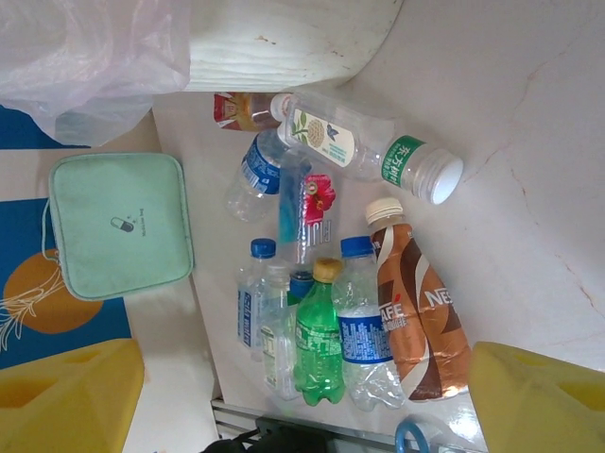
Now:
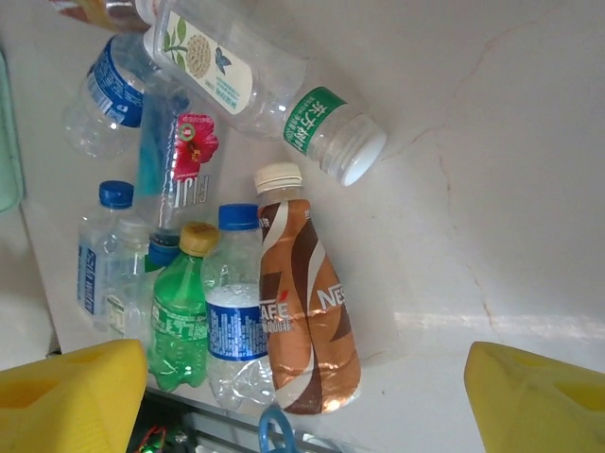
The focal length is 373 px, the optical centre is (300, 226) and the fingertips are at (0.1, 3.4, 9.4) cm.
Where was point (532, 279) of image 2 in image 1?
out of view
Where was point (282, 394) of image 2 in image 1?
[405, 382]
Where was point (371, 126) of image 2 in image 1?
[448, 156]
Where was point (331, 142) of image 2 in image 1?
[417, 172]
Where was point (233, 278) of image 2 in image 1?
[356, 295]
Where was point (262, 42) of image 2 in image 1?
[358, 115]
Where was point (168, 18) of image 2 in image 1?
[294, 114]
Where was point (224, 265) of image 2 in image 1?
[349, 283]
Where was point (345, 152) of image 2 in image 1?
[429, 177]
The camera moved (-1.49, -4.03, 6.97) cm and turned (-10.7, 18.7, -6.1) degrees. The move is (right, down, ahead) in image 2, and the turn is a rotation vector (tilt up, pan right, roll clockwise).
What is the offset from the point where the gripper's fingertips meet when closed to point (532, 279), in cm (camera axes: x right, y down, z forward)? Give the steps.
Match in image 1: out of view, so can't triangulate
Depth ≈ 19.5 cm
Right of the camera ≈ 12.3 cm
Down from the camera ≈ 2.8 cm
Offset = (right, down, depth) - fingertips = (12.3, 2.8, 19.5) - (0.1, 3.4, 9.4) = (12.2, -0.6, 10.1) cm
Would closing now pinch that exact spot? no
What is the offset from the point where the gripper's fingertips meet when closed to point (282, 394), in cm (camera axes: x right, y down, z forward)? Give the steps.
Match in image 1: (405, 382)
Lens distortion: small
With the camera's turn undone = (405, 382) rotated by (10.7, -18.7, 6.1) degrees = (266, 305)
Disparity in y = 305 - 394 = -89 px
Pixels from centre = 305 - 226 = 79 px
Depth = (focal length · move down - pixels from centre · move ahead) / disparity = (373 · (-4.03) - 79 · 6.97) / (-89) = (-1503.19 - 550.63) / (-89) = -2053.82 / (-89) = 23.1 cm
Right of the camera = (x - centre x) · depth / focal length = (282 - 300) · 23.1 / 373 = -1.1 cm
Down from the camera = (y - centre y) · depth / focal length = (394 - 226) · 23.1 / 373 = 10.4 cm
Offset = (right, down, depth) - fingertips = (-1.1, 10.4, 23.1) - (0.1, 3.4, 9.4) = (-1.2, 7.0, 13.7) cm
Would closing now pinch that exact spot? no
